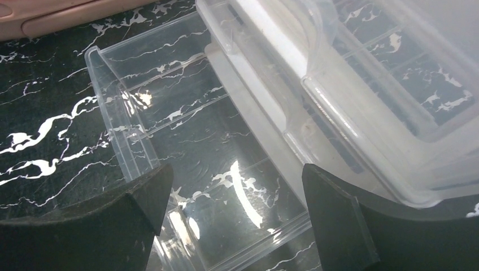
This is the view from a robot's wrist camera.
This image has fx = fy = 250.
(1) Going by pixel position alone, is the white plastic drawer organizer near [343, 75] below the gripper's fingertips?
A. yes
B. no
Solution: B
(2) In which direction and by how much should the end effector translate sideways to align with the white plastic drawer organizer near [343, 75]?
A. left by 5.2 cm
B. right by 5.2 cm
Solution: B
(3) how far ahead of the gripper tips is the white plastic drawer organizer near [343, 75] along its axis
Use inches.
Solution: 0.7 in
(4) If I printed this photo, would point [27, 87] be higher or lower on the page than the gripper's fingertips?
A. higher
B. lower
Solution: A
